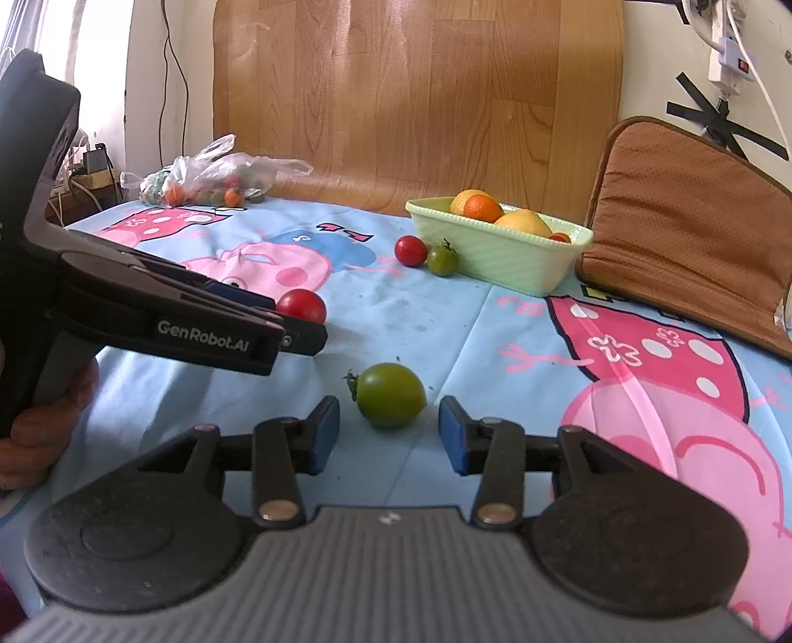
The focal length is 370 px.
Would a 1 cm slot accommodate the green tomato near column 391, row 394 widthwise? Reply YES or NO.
NO.
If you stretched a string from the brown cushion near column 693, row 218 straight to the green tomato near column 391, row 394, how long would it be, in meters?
Close to 0.493 m.
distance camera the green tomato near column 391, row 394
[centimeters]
About 13.9 cm.
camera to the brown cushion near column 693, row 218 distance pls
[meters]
The brown cushion near column 693, row 218 sits about 0.356 m away.
